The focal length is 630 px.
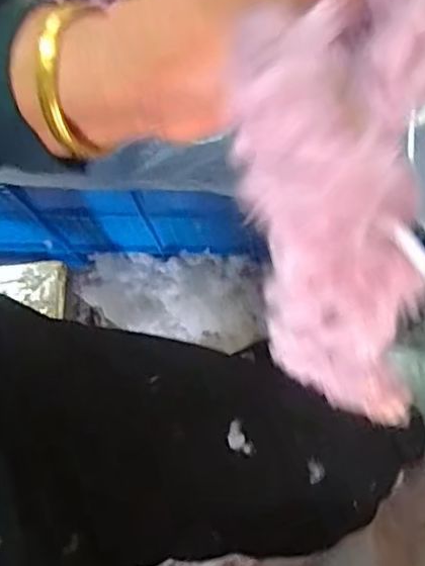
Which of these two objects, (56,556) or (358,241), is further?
(56,556)

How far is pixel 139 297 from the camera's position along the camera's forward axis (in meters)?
0.945

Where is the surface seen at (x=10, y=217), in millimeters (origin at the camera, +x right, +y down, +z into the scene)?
(-265, -87, 844)

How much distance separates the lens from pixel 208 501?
446 millimetres

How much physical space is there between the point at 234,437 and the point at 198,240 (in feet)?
1.720

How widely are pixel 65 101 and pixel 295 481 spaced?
0.309 m

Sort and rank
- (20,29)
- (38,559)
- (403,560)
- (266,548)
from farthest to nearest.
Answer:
(403,560) → (266,548) → (38,559) → (20,29)

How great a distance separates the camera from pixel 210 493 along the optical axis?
0.447 metres

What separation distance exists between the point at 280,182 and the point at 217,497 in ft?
0.967

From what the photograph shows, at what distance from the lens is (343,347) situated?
252 millimetres

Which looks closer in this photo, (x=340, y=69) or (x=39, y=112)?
(x=340, y=69)

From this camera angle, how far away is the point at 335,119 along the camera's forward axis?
20.6cm

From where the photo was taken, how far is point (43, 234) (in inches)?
35.57

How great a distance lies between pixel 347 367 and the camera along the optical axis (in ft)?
0.867

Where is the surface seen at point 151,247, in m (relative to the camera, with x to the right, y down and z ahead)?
(-0.090, -0.054, 0.938)

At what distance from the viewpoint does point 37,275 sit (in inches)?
24.18

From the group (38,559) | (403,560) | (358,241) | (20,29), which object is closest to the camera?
(358,241)

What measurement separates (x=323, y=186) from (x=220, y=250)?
730mm

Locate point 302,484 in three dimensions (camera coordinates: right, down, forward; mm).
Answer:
(63, 139, 444)

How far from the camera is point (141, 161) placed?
1.777 ft

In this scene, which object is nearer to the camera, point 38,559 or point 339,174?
point 339,174

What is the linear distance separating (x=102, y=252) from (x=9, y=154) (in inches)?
26.00

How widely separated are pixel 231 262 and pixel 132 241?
15.3 cm
